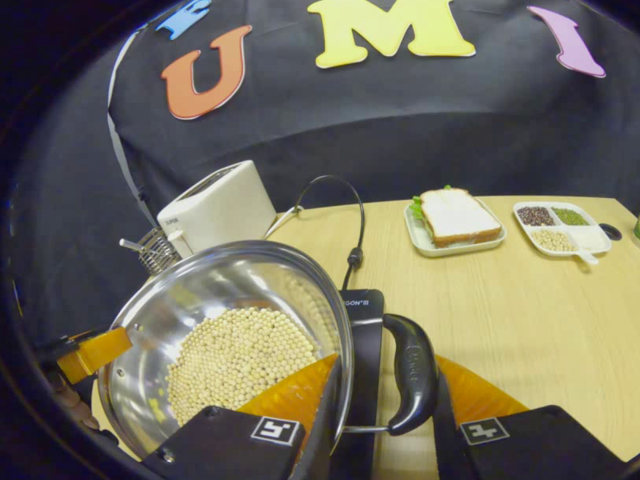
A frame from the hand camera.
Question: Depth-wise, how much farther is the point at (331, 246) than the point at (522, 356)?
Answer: Approximately 25.8 centimeters.

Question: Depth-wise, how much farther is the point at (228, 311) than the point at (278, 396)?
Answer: Approximately 15.5 centimeters.

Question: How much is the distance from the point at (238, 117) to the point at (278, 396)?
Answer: Approximately 66.6 centimeters.

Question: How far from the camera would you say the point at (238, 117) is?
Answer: Approximately 55.9 centimeters.

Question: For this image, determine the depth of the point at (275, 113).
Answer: Approximately 55.2 centimeters.

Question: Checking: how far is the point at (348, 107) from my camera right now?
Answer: Approximately 51.7 centimeters.

